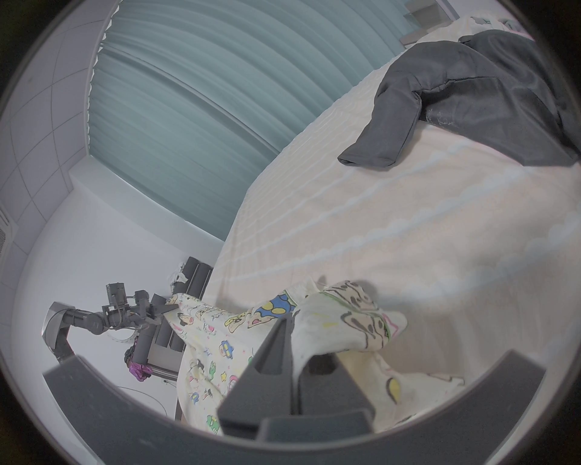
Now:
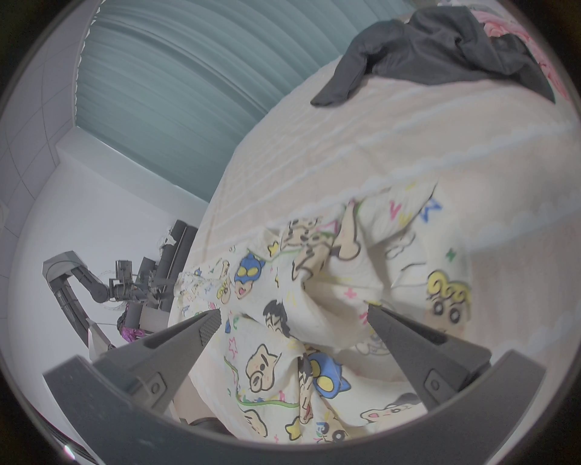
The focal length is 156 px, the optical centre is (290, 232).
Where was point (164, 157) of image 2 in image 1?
[176, 194]
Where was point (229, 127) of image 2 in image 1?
[241, 167]
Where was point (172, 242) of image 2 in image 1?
[184, 279]
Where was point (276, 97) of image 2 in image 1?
[288, 136]
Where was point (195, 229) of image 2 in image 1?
[208, 267]
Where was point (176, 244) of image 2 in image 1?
[187, 282]
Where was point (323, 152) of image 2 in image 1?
[376, 272]
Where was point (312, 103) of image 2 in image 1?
[341, 159]
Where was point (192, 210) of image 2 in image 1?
[204, 248]
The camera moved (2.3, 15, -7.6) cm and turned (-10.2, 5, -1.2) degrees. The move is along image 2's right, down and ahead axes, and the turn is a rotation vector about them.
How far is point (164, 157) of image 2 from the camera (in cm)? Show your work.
Same point in image 1: (176, 194)
Lens distortion: too large to triangulate
Estimated depth ~ 150.6 cm
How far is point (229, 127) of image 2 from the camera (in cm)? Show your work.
Same point in image 1: (241, 167)
Lens distortion: too large to triangulate
Estimated depth ~ 130.6 cm
